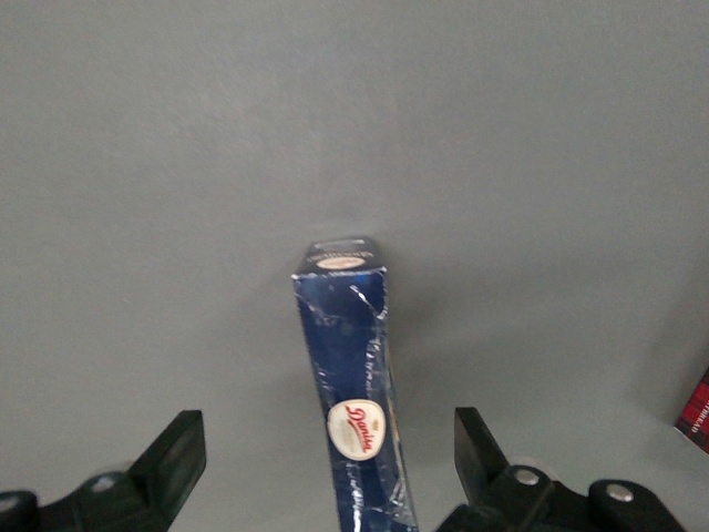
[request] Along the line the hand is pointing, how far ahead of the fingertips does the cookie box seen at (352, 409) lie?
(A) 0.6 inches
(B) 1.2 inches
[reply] (B)
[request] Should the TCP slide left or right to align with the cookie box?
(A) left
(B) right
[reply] (B)
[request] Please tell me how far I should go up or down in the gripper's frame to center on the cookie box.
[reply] down 0.6 inches
